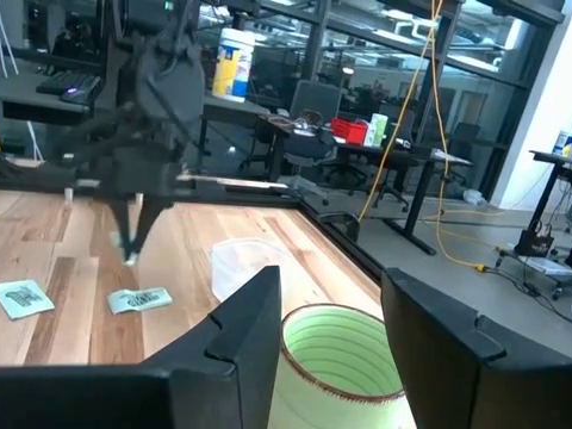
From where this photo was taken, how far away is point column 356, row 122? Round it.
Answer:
approximately 9 feet
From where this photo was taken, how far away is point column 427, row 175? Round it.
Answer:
approximately 11 feet
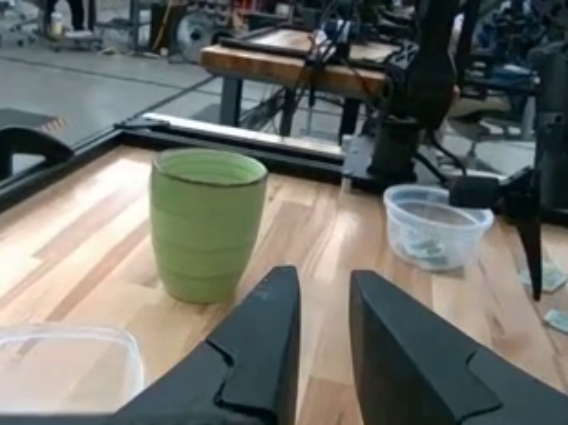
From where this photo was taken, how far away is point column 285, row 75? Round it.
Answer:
approximately 5 feet
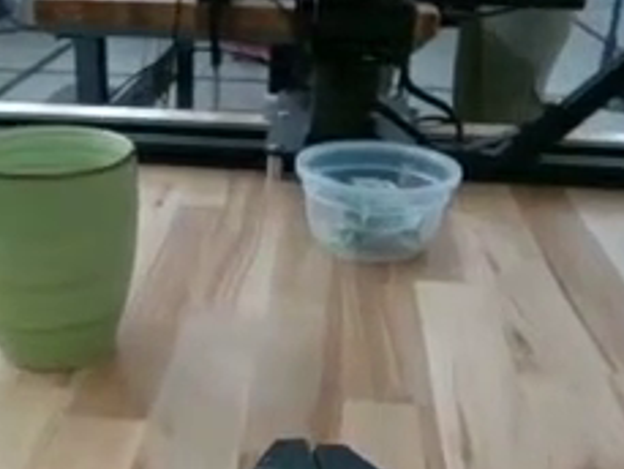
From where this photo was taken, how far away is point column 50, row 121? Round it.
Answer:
approximately 3 feet
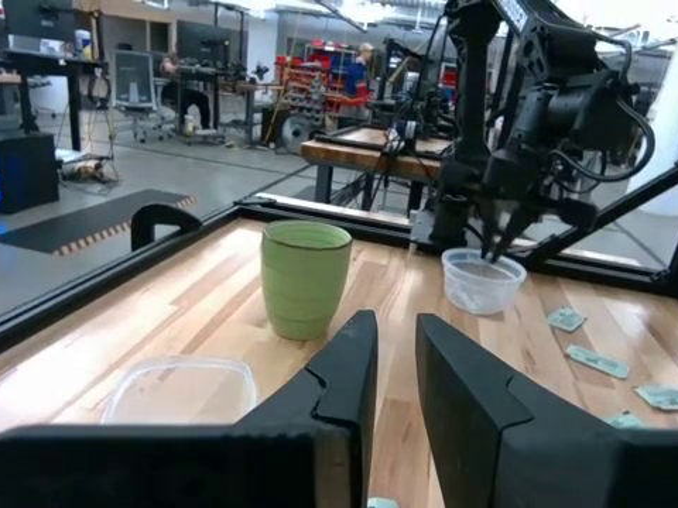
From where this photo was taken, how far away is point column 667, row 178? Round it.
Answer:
approximately 2 feet
